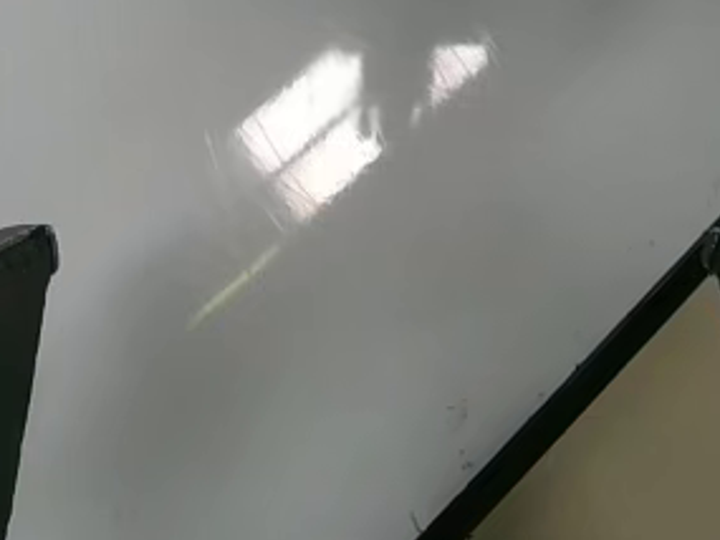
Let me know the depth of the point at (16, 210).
13.6 cm
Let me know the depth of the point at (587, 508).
14.0 cm
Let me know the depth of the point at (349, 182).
14.6 cm
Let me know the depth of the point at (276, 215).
14.3 cm
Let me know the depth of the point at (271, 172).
14.4 cm
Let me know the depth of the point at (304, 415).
13.7 cm
